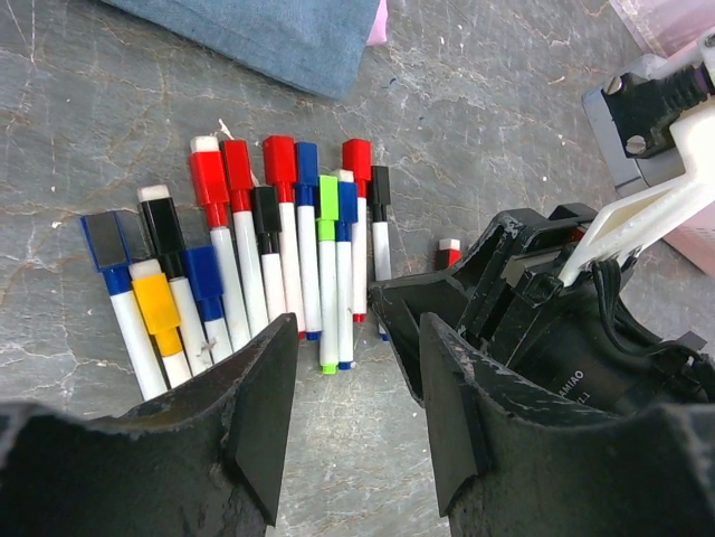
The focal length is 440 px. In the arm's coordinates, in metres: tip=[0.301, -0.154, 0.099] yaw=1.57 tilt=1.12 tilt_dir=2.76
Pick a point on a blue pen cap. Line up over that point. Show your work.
Blue pen cap: at (199, 260)
Spot straight below the gripper: (252, 322)
Gap right in the image: about -0.031 m
Gap up in the image: about 0.028 m
Image right, in the arm's axes = (cos(yaw), sin(yaw)) = (cos(1.57), sin(1.57)) = (0.001, 1.000)
Image up, in the arm's axes = (-sin(yaw), cos(yaw)) = (-1.000, 0.001)
Move = gap right * image right + gap up * image up = -0.031 * (0.001, 1.000) + 0.028 * (-1.000, 0.001) = (-0.028, -0.031) m
New position = tip + move = (0.301, -0.154) + (-0.028, -0.031) = (0.273, -0.185) m
Distance to move = sqrt((-0.028)^2 + (-0.031)^2) = 0.042 m
Lined up before moving (within 0.02 m)? 0.042 >= 0.02, so no
